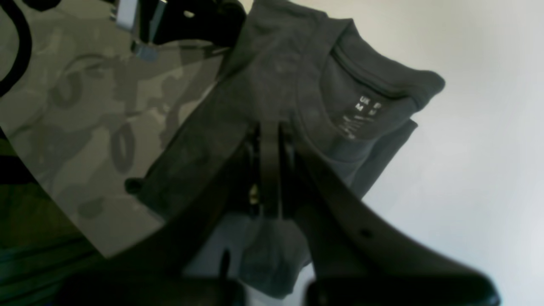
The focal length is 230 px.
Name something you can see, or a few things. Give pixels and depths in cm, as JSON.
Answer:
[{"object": "cloth", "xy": [276, 84], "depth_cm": 20.5}, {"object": "neck label", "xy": [361, 117], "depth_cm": 19.5}]

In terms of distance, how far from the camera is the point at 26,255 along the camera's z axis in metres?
0.265

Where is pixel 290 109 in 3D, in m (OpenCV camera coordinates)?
(0.015, -0.037, 0.199)

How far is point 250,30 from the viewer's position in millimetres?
219

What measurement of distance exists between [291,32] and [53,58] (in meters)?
0.260

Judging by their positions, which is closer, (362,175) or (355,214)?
(355,214)

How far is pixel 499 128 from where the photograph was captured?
215mm

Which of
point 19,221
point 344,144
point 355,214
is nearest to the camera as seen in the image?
point 355,214

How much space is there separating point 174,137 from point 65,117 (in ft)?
0.417

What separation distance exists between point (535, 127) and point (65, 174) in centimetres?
46.6

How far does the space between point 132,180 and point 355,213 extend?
23.3 centimetres

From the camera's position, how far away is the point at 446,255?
0.689 ft

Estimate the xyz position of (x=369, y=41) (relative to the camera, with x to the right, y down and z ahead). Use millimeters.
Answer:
(95, -110, 228)

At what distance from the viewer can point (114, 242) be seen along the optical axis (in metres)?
0.232

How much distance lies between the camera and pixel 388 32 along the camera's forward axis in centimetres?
22.8

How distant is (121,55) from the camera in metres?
0.246

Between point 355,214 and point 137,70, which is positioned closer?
point 355,214

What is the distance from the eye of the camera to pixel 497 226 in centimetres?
20.9
